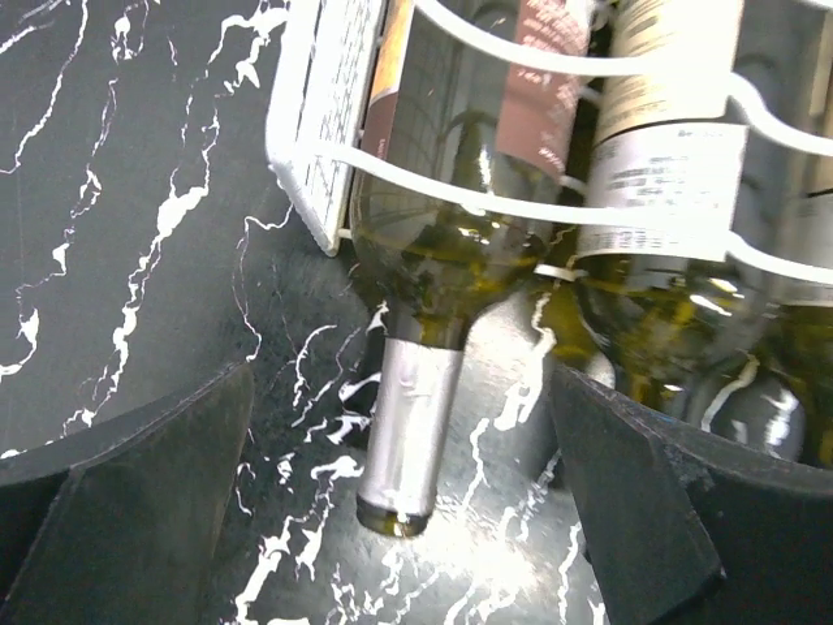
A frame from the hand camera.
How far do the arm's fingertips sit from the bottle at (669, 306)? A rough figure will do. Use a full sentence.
Distance from the claw tips to the bottle at (669, 306) is estimated at 4 in.

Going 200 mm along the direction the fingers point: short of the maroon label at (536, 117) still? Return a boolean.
false

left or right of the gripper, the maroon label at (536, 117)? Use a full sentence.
The maroon label at (536, 117) is positioned to the gripper's right.

